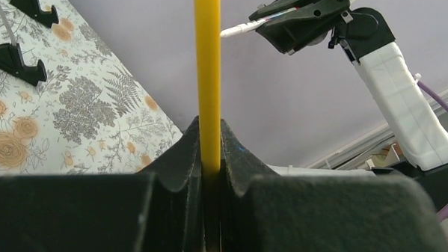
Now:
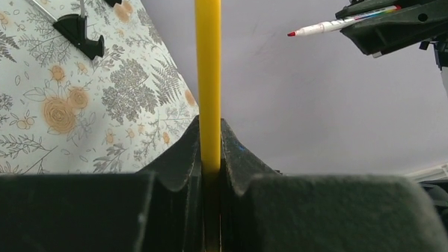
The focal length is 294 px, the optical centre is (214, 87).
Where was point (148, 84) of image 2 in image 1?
[103, 98]
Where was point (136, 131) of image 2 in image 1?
[97, 148]
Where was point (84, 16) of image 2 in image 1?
[16, 44]
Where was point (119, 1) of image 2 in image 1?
[55, 21]
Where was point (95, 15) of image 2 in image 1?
[31, 39]
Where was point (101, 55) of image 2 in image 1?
[44, 80]
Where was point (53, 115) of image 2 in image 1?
[0, 151]
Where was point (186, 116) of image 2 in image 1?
[150, 121]
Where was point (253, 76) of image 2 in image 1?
hidden
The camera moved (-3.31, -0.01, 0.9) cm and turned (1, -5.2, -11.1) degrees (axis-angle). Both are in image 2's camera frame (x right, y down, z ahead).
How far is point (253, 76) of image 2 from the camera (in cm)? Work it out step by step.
Match in image 1: hidden, so can't triangulate
Depth ≈ 71.0 cm
